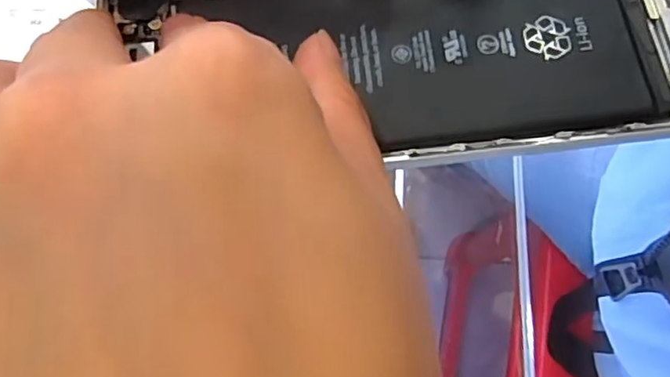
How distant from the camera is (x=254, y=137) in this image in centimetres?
7.7

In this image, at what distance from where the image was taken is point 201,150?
0.07 m

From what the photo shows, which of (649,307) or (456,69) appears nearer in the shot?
(456,69)

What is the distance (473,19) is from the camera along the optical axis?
0.488 ft

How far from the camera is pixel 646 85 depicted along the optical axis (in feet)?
0.46

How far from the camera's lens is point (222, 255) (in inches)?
2.84

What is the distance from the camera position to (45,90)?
0.07 meters

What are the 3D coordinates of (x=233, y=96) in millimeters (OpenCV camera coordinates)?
(-13, -12, 78)

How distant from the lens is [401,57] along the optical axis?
14.7 centimetres

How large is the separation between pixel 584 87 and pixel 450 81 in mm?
32

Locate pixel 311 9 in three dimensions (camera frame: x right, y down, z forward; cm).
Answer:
(-0.6, -4.7, 15.2)

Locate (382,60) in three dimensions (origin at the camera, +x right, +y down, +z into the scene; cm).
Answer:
(1.2, -3.2, 14.7)

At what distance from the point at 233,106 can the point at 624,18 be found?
115mm

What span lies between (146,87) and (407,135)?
0.08 meters

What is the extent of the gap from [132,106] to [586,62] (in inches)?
4.42

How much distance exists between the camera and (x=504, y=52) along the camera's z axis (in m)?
0.14

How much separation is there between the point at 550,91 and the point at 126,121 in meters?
0.10

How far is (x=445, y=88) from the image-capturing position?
143 mm

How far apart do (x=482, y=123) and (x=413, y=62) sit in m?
0.02

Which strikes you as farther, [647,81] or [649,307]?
[649,307]
